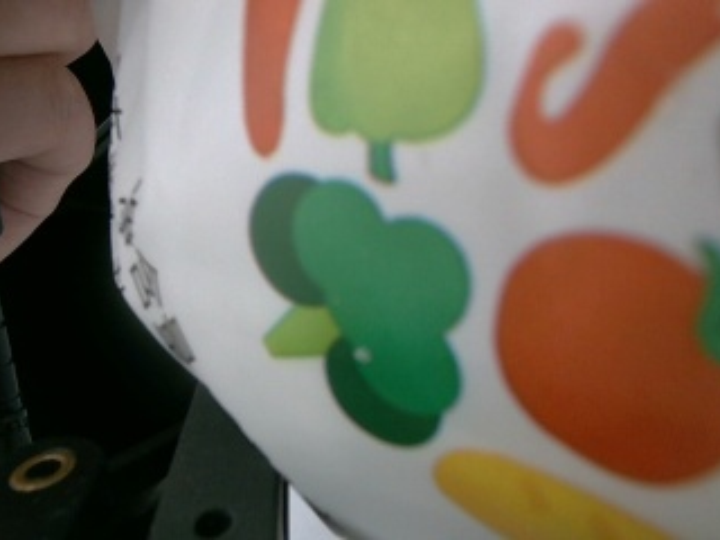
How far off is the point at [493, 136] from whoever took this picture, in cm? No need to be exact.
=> Estimated at 5 cm.
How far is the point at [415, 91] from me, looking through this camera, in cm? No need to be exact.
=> Roughly 5 cm.
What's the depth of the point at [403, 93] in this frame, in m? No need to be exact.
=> About 0.05 m from the camera.
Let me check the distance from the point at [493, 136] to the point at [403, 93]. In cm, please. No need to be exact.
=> Looks like 1 cm.
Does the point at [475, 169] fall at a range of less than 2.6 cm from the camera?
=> No.
